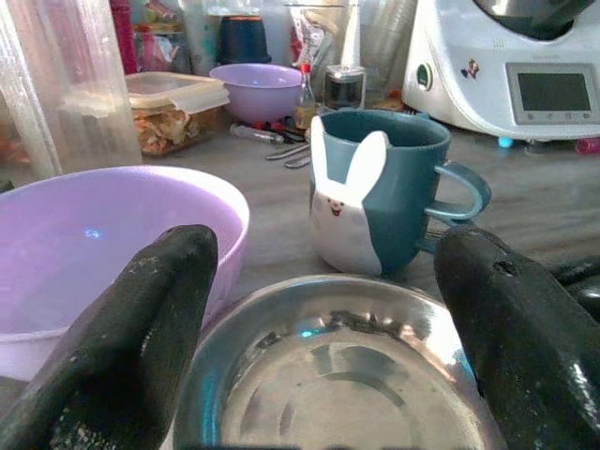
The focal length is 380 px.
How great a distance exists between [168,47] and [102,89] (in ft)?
1.058

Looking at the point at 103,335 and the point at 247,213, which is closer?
the point at 103,335

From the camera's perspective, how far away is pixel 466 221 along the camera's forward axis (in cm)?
20.9

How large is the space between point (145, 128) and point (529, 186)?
0.403 meters

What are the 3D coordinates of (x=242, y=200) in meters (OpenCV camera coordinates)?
(-0.034, -0.012, 0.202)

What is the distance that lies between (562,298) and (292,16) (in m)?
0.636

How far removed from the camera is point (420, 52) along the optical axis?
537mm

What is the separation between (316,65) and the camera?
61.0 centimetres

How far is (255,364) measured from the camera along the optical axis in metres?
0.175

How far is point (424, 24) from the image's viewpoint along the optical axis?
0.496 metres

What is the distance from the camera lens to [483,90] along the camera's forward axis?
46.4 cm

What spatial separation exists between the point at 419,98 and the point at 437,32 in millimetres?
105

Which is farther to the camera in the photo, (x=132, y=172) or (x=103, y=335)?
(x=132, y=172)

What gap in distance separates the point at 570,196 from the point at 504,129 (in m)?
0.128

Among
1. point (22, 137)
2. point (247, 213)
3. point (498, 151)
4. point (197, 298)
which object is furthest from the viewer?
point (498, 151)

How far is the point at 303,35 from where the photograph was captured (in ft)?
1.975

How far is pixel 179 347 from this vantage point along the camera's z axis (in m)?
0.073

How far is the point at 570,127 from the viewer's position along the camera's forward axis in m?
0.467

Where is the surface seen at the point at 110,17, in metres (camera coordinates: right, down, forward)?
(-0.150, -0.156, 0.284)

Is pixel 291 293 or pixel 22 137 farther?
pixel 22 137

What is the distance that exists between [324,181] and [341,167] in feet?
0.053

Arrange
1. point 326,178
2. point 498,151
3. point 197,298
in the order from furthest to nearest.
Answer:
point 498,151 → point 326,178 → point 197,298

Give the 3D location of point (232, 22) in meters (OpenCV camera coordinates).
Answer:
(-0.114, -0.308, 0.573)
